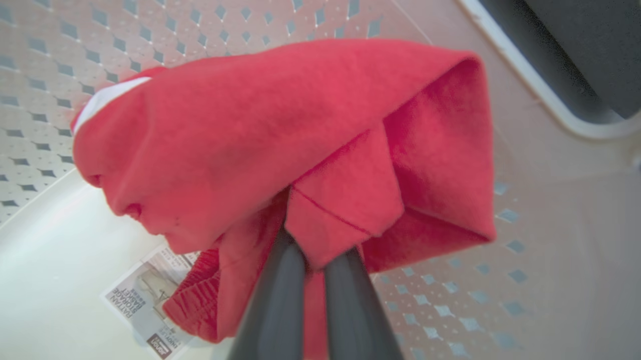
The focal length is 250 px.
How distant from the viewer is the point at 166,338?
0.149 metres

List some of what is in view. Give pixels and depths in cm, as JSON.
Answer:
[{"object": "printed label", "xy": [142, 304], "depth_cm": 15.0}]

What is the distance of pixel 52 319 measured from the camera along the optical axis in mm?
137

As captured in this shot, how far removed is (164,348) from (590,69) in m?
0.431

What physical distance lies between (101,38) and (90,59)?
1.2cm

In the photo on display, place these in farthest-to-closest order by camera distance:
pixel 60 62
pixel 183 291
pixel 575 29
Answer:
pixel 575 29 → pixel 183 291 → pixel 60 62

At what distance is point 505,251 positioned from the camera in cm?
9.9

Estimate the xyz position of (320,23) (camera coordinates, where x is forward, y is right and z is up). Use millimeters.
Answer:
(97, 1, 60)

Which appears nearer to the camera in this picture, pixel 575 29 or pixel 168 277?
pixel 168 277

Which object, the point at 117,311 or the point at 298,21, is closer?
the point at 298,21

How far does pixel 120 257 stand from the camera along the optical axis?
0.152m

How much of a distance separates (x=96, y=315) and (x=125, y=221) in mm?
59

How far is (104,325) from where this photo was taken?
14.3 cm

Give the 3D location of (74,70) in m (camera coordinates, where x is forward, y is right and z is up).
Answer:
(0.103, -0.107, 0.045)

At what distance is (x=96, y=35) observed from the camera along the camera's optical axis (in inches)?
3.80

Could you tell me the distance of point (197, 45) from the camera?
0.119 metres

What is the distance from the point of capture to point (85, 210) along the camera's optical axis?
0.494 ft

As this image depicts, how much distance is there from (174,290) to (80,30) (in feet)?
0.482
